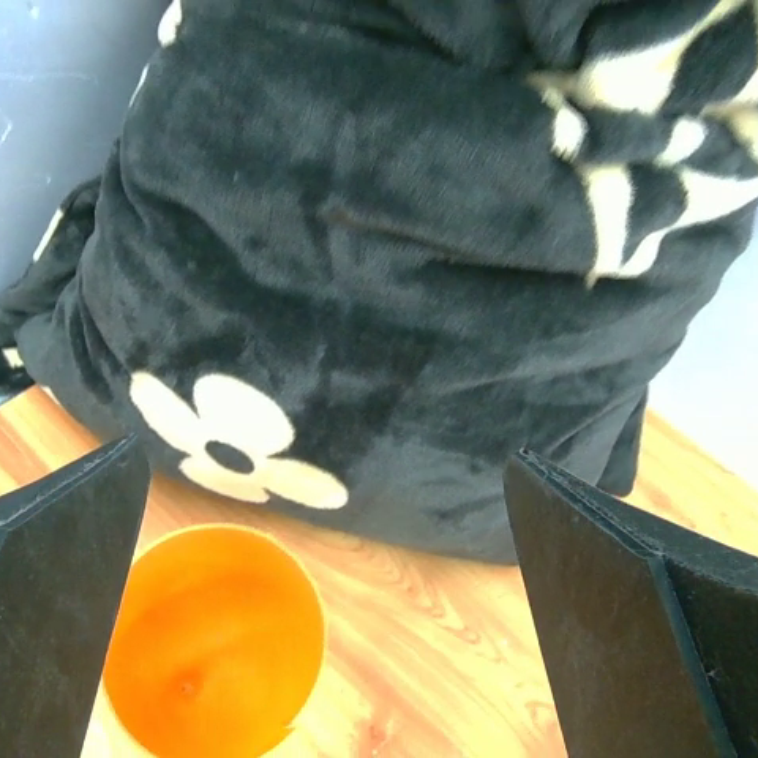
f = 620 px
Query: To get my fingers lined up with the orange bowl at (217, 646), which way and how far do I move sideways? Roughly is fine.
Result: left by 0.04 m
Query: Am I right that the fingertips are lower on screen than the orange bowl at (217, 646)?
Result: no
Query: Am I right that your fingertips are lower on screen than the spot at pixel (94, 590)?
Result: no
